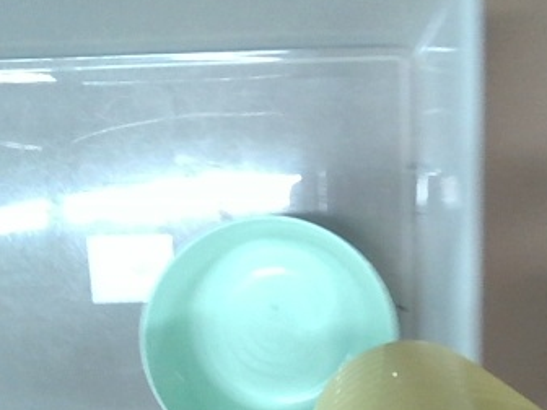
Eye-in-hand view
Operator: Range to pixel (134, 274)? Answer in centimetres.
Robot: 34.5 centimetres
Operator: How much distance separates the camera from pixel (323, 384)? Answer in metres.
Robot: 0.333 metres
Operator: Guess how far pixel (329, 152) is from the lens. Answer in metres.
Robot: 0.331 metres
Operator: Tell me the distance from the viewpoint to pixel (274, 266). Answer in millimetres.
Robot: 336 millimetres
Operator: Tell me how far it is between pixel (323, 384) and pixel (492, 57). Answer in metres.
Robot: 0.192 metres
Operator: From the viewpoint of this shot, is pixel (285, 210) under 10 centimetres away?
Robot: nope
